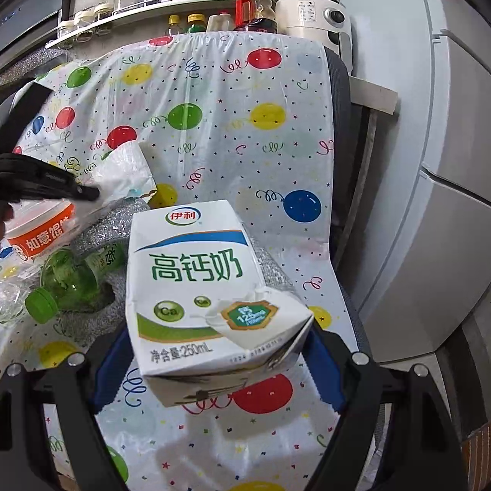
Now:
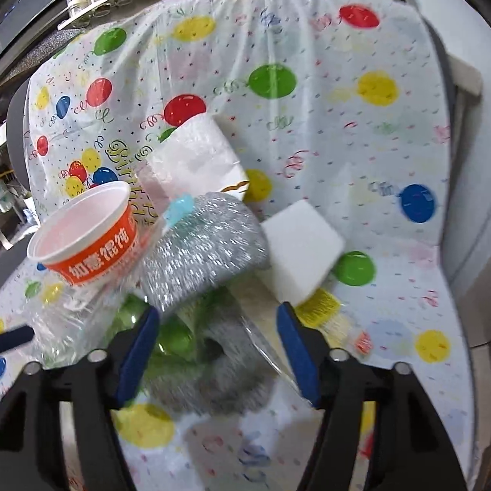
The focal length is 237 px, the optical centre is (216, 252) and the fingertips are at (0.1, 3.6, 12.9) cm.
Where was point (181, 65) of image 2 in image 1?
[124, 103]
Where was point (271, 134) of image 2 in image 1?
[180, 156]
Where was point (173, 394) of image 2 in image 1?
[82, 331]
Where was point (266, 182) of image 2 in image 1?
[174, 192]
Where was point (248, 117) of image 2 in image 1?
[165, 144]
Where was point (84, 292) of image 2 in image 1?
[34, 267]
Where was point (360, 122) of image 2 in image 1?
[250, 144]
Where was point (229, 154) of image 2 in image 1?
[146, 171]
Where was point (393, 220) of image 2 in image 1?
[278, 220]
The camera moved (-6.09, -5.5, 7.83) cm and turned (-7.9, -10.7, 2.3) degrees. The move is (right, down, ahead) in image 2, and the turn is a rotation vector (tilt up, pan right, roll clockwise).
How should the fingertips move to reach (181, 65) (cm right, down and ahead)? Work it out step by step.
In image 1: (124, 103)
Lens distortion: too large to triangulate
Estimated depth ≈ 20.7 cm
Right of the camera ≈ -4.0 cm
Down from the camera ≈ -21.4 cm
Offset = (right, down, depth) - fingertips = (-4.0, -21.4, 20.7) - (0.1, 3.6, 12.9) = (-4.1, -25.0, 7.8) cm
If I closed now, would that point be between the fingertips? no
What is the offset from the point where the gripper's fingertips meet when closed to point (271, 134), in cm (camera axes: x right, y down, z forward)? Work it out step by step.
In image 1: (180, 156)
Lens distortion: too large to triangulate
Estimated depth ≈ 22.8 cm
Right of the camera ≈ 5.9 cm
Down from the camera ≈ -12.7 cm
Offset = (right, down, depth) - fingertips = (5.9, -12.7, 22.8) - (0.1, 3.6, 12.9) = (5.8, -16.3, 9.9) cm
If I closed now, would that point be between the fingertips? no
